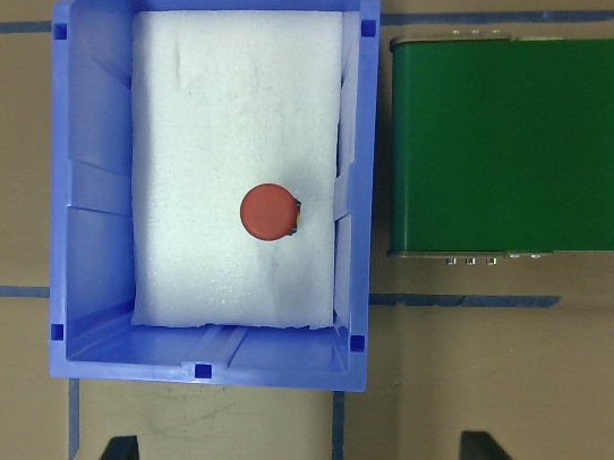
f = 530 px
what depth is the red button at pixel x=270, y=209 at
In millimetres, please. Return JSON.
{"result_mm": 349}

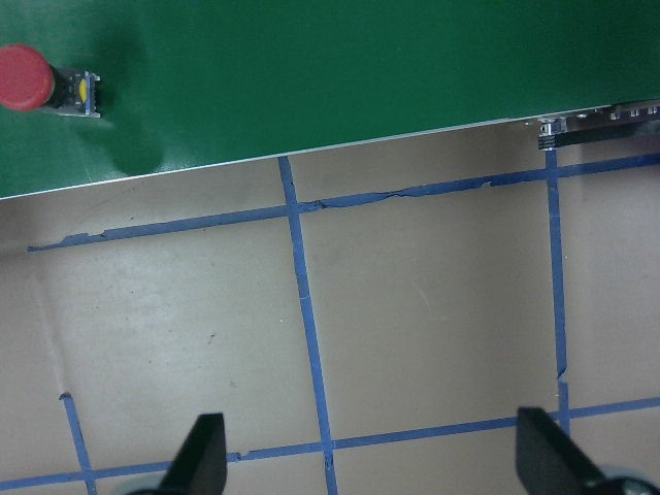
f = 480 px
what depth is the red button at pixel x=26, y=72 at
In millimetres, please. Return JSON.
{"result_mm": 287}

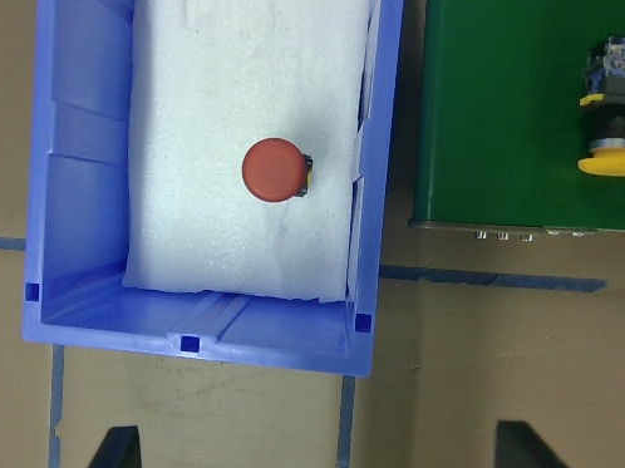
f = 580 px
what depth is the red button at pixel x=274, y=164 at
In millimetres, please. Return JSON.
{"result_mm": 343}

